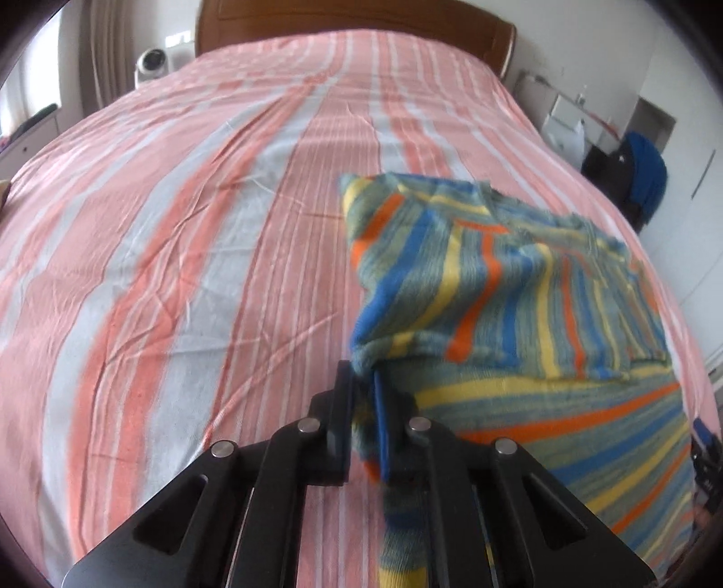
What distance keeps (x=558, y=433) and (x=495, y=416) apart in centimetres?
4.4

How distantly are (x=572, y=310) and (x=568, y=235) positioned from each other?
0.125m

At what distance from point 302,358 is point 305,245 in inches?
2.76

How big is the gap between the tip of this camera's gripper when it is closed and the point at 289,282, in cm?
5.6

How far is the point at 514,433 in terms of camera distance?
0.337 ft

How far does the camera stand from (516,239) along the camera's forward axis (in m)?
0.199

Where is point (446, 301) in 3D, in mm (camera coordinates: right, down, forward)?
(43, 1, 134)

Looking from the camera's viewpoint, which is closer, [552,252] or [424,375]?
[424,375]

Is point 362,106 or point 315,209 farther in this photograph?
point 362,106

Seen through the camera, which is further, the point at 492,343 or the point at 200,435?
the point at 492,343

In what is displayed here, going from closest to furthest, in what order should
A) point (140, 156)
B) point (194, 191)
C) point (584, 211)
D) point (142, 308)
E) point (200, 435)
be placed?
point (200, 435) → point (142, 308) → point (194, 191) → point (140, 156) → point (584, 211)

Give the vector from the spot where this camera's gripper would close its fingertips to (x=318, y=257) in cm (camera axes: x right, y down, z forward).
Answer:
(-2.2, -5.8, 2.3)

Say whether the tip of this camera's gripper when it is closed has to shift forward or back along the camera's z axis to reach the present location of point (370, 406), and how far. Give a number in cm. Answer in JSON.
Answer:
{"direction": "back", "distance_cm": 2.9}

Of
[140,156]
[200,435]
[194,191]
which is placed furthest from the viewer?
[140,156]

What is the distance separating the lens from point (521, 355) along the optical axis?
0.420 feet

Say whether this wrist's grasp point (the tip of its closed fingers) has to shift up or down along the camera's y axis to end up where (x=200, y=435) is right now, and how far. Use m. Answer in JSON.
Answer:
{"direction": "down", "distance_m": 0.018}

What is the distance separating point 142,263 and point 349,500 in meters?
0.163

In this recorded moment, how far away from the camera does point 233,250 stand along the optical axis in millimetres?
145

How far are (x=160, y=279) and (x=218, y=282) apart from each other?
38 mm

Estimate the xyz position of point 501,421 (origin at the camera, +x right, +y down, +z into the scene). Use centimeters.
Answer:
(6.5, 5.6, 10.6)

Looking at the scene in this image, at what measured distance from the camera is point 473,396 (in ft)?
0.368

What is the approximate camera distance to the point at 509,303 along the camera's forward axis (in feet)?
0.487

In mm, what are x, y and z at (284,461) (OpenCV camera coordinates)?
(-19, 41, 60)

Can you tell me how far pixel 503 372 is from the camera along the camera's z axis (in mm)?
123

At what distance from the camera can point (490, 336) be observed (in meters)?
0.133

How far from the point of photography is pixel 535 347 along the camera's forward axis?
133mm

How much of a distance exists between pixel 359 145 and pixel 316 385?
0.809 feet
